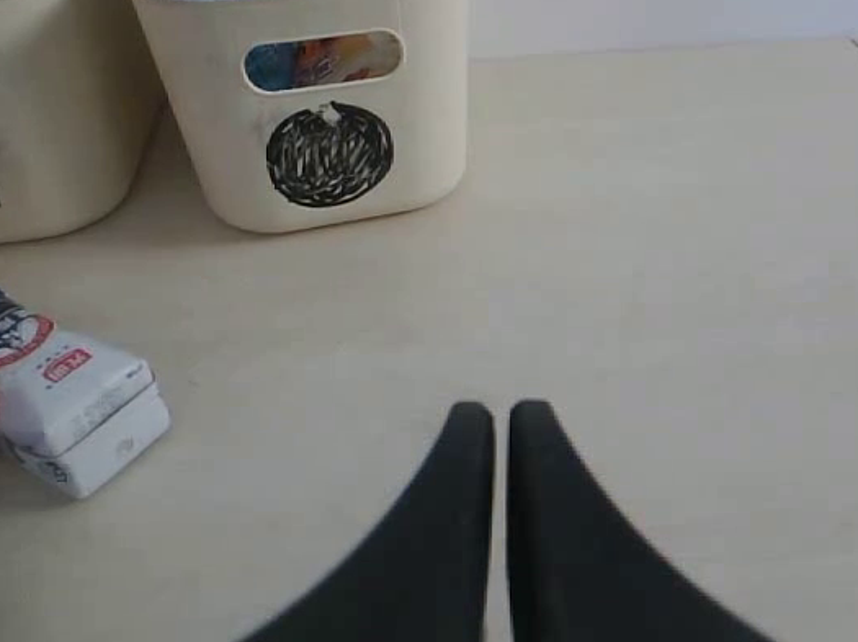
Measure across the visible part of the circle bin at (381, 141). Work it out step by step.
Actual size ≈ 15.7 cm
Opposite edges: (156, 57), (466, 57)
Size in pixels = 466 − 156 = 310 px
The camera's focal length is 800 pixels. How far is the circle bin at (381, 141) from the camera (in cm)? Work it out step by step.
Distance from the camera = focal length × actual size ÷ size in pixels = 800 × 15.7 ÷ 310 = 40.5 cm
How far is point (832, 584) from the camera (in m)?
0.290
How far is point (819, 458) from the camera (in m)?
0.334
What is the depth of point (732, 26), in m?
0.668
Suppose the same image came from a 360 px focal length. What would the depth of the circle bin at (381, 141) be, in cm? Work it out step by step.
Distance from the camera = focal length × actual size ÷ size in pixels = 360 × 15.7 ÷ 310 = 18.2 cm
